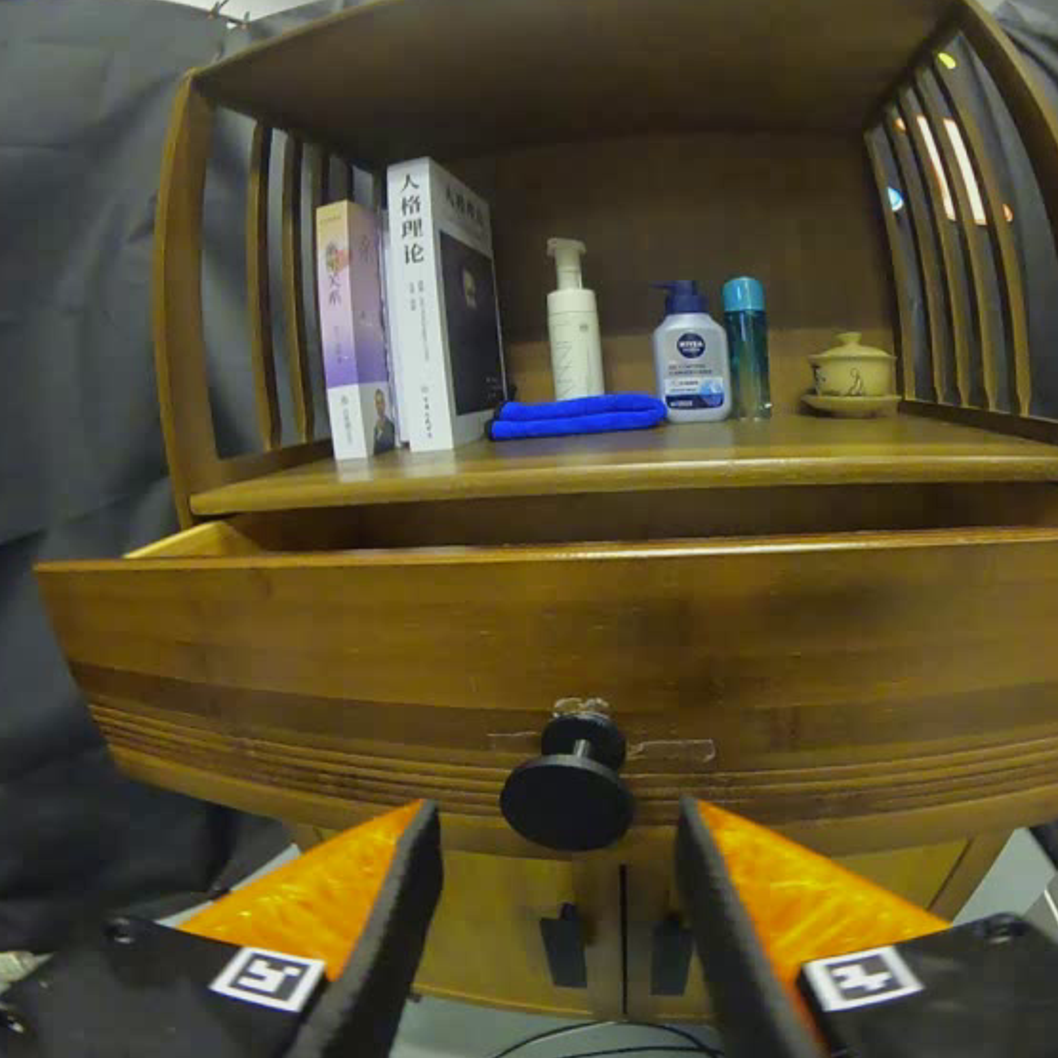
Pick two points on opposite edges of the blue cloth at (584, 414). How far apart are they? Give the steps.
Actual span ~ 13.1 cm
Opposite edges: (493, 422), (662, 408)
Span in the image = sqrt((662 - 493)**2 + (422 - 408)**2) = 170 px
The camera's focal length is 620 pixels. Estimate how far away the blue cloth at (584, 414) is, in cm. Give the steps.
Depth = focal length * actual span / span in the image = 620 * 13.1 / 170 = 47.8 cm
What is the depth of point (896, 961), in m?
0.062
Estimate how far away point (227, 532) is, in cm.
33.9
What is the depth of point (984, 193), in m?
0.279
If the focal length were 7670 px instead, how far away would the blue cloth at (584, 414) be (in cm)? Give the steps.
Depth = focal length * actual span / span in the image = 7670 * 13.1 / 170 = 591.0 cm
